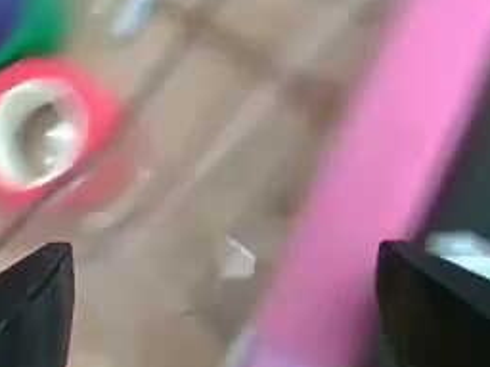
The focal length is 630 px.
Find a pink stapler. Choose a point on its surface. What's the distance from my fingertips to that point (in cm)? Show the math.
Where the fingertips would meet: at (233, 266), depth ≈ 10.9 cm
Pink stapler: at (393, 142), depth ≈ 17.5 cm
Forward = object depth − fingertip depth = 17.5 − 10.9 = 6.6 cm
Right of the fingertips ≈ 5.1 cm
Down from the fingertips ≈ -2.3 cm
Total distance = √(forward² + right² + down²) = √(6.6² + 5.1² + (-2.3)²) = 8.7 cm
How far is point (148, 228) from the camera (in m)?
0.26
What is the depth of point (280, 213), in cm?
25.1
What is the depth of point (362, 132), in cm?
17.7
